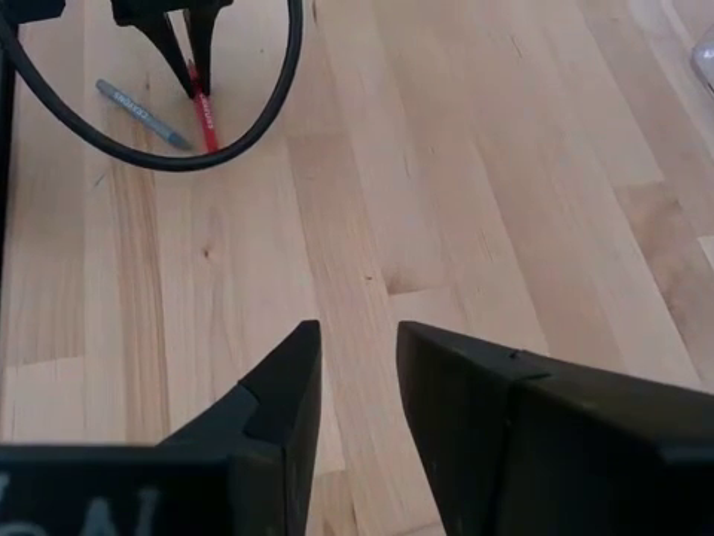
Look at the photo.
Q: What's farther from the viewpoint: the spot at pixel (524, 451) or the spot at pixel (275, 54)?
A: The spot at pixel (275, 54)
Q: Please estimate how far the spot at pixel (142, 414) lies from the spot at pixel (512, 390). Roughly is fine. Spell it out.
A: Twenty-six centimetres
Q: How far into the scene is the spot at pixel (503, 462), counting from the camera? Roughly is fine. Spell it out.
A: Seven centimetres
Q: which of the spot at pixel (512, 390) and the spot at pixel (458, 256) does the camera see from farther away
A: The spot at pixel (458, 256)
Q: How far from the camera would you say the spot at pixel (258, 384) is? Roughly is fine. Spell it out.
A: Eight centimetres
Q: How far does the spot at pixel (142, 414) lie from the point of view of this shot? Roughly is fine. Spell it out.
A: Twenty-seven centimetres
